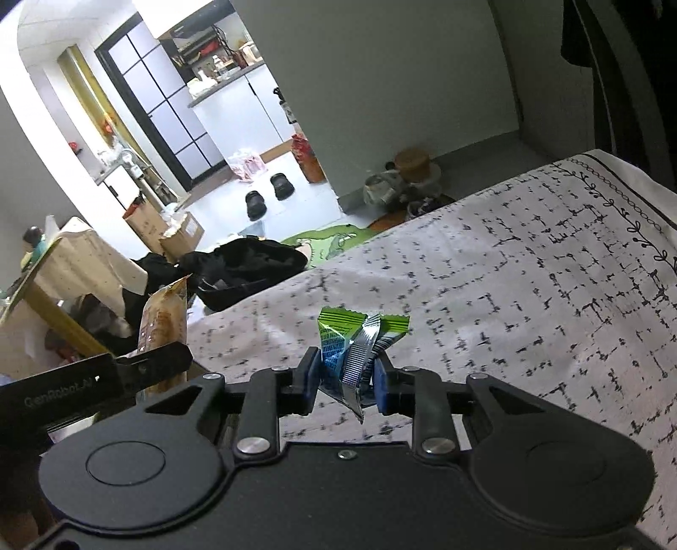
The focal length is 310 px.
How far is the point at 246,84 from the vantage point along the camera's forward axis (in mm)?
1939

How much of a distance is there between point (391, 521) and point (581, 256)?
1.016ft

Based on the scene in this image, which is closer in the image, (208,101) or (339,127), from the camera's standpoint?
(339,127)

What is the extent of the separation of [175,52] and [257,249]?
2365mm

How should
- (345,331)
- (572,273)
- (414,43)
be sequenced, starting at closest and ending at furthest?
(345,331), (572,273), (414,43)

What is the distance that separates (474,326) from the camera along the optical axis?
0.261 meters

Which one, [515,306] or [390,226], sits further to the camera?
[390,226]

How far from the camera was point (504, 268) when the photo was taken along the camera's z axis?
10.99 inches

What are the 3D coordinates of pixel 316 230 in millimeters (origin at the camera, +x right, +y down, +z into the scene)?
(-138, -215, 1385)

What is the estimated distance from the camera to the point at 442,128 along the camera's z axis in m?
1.187

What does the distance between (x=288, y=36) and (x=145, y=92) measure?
2315 mm

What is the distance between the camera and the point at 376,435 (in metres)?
0.238

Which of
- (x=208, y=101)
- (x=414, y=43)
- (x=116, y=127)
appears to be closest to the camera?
(x=414, y=43)

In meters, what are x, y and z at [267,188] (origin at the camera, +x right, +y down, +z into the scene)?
(-0.527, -0.596, 1.971)

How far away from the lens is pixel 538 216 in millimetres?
303

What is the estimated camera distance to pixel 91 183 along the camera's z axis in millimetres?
1255

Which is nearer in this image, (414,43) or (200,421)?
(200,421)

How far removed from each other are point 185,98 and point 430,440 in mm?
3195

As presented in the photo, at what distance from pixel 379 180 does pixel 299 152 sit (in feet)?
2.103

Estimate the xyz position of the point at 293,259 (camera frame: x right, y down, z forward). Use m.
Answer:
(-0.196, -0.071, 1.144)

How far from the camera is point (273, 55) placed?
91.6cm

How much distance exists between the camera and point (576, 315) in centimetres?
21.0

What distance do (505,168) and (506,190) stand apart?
0.971m
